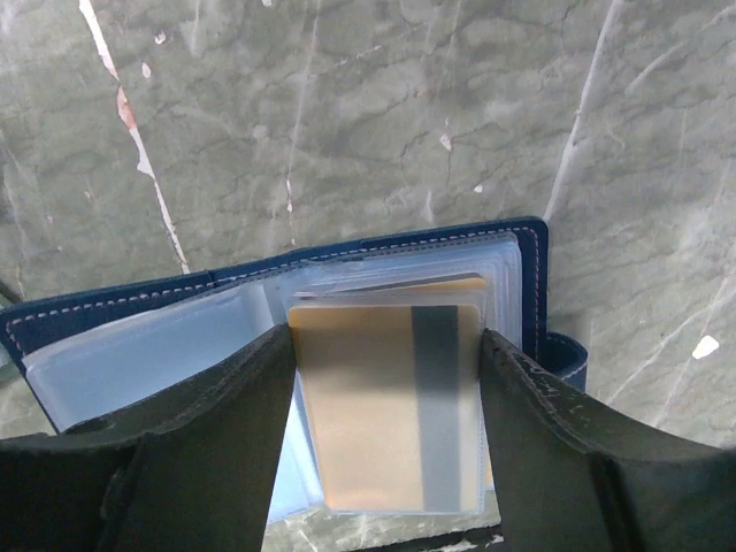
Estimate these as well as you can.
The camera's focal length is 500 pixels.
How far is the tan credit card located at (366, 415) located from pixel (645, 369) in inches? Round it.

~4 inches.

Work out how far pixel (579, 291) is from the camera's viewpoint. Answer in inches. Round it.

~6 inches.

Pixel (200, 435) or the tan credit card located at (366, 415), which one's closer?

Pixel (200, 435).

